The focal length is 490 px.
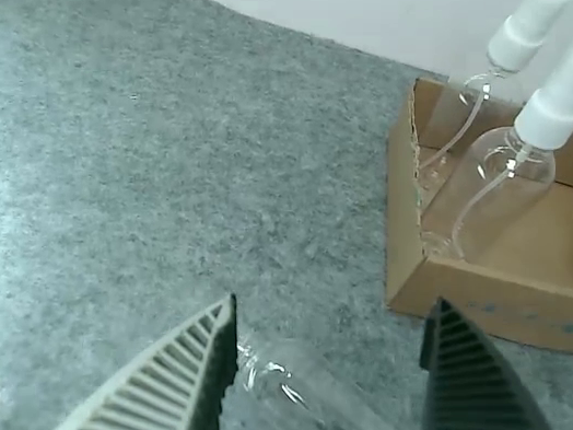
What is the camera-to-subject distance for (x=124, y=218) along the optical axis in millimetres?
322

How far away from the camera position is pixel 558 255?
0.39 metres

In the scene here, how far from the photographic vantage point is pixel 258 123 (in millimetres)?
405

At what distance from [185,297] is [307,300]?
0.08 meters

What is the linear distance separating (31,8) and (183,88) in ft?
0.51

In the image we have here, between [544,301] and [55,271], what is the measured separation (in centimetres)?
28.6

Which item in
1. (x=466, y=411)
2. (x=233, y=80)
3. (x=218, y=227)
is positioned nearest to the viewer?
(x=466, y=411)

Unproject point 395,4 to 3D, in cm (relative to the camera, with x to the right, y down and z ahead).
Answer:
(11.0, -21.1, 50.7)

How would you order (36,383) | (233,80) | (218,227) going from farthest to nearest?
(233,80), (218,227), (36,383)

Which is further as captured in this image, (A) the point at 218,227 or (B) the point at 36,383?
(A) the point at 218,227

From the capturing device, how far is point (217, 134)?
15.20 inches

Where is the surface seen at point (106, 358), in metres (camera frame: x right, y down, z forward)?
(-0.097, 0.078, 0.266)

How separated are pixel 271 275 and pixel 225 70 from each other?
213 millimetres

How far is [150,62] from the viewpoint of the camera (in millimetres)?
424

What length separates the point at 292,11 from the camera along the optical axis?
0.53 meters

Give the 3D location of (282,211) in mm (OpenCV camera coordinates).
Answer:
(-3, -2, 350)

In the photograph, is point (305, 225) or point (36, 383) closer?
point (36, 383)

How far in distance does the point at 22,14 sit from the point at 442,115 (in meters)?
0.36

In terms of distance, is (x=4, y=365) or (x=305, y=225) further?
(x=305, y=225)

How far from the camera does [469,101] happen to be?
0.35 m

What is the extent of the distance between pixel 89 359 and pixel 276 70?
30.4 cm

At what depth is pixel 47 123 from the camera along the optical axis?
1.179ft

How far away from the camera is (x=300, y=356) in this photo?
0.930ft
